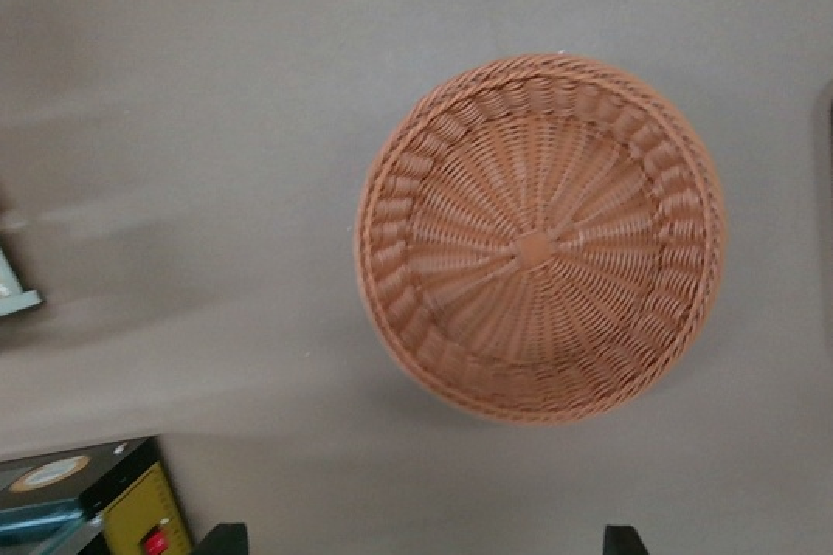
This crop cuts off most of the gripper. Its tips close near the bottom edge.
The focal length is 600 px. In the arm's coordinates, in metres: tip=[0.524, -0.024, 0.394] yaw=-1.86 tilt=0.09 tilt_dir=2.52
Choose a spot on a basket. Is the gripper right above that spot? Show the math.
Basket: at (539, 241)
Spot straight below the gripper: (472, 292)
Gap right in the image: about 0.059 m
Gap up in the image: about 0.045 m
Image right, in the arm's axes = (cos(yaw), sin(yaw)) = (cos(-1.86), sin(-1.86)) = (-0.285, -0.958)
Image up, in the arm's axes = (-sin(yaw), cos(yaw)) = (0.958, -0.285)
Move = gap right * image right + gap up * image up = 0.059 * (-0.285, -0.958) + 0.045 * (0.958, -0.285) = (0.026, -0.069) m
Goal = tip + move = (0.524, -0.024) + (0.026, -0.069) = (0.550, -0.093) m
Distance to move = sqrt(0.026^2 + (-0.069)^2) = 0.074 m
Lined up (within 0.02 m)? 0.074 >= 0.02, so no
